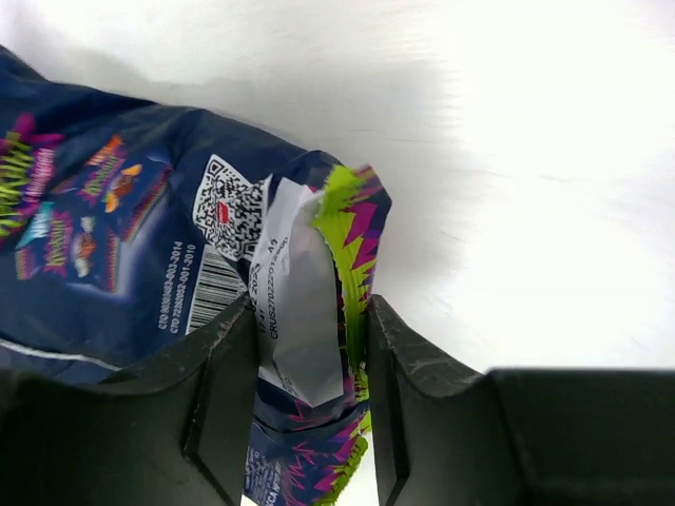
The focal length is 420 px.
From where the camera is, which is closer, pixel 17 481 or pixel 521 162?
pixel 17 481

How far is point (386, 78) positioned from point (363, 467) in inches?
8.21

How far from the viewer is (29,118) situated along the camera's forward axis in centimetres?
18.6

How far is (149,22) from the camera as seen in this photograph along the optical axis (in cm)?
18.2

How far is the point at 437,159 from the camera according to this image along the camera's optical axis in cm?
17.7

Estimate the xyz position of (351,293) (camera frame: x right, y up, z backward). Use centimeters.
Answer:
(0.7, -1.1, -12.7)

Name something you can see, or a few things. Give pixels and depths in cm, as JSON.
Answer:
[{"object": "chip bag", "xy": [306, 315], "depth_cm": 12.6}]

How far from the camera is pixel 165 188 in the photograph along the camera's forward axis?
0.172 m

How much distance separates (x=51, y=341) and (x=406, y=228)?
0.559ft

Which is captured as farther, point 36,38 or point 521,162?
point 36,38

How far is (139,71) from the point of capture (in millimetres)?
190

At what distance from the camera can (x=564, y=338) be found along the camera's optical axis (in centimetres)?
19.1

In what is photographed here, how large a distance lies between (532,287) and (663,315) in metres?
0.056

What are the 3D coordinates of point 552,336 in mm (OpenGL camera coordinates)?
(104, -37, -192)

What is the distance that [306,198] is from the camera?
0.384 feet

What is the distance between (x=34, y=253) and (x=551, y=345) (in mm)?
245

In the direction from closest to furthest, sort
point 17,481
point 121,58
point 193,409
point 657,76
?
1. point 17,481
2. point 193,409
3. point 657,76
4. point 121,58

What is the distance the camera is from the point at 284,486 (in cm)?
16.4
